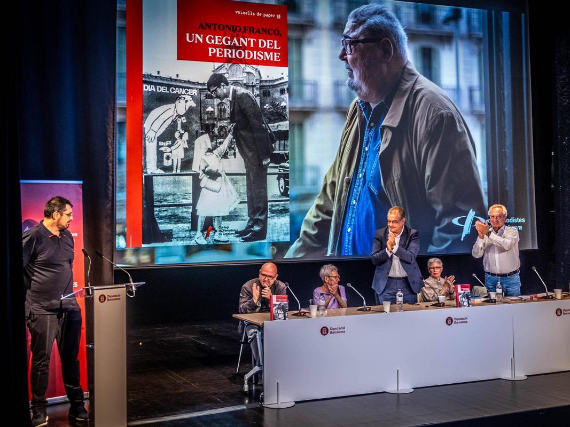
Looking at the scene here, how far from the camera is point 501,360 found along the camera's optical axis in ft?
16.7

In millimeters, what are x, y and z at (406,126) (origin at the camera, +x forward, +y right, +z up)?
(6998, 1300, 926)

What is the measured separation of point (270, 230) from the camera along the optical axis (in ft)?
21.3

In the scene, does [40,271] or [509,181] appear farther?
[509,181]

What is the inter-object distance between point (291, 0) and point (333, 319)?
11.6ft

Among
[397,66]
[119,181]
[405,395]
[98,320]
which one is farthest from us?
[397,66]

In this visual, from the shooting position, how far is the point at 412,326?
4.81 meters

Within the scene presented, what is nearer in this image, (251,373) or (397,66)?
(251,373)

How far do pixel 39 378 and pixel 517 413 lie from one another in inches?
121

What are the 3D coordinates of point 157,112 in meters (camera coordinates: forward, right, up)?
(6.06, -1.17, 0.93)

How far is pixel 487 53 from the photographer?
24.3 feet

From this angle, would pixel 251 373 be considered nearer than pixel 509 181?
Yes

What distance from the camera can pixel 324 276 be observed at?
205 inches

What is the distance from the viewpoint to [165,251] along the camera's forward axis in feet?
20.2

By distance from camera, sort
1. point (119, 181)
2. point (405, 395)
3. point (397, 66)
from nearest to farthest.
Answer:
point (405, 395), point (119, 181), point (397, 66)

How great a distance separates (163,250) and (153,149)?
94 centimetres

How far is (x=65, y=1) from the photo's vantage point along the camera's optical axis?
5.33 m

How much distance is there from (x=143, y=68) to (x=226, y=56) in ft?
2.66

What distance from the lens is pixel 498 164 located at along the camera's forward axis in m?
7.38

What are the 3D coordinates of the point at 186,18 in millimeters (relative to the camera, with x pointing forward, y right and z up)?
(6196, -922, 1832)

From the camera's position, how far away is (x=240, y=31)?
20.9 feet

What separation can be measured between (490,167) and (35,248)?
16.5 feet

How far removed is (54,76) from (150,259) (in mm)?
1828
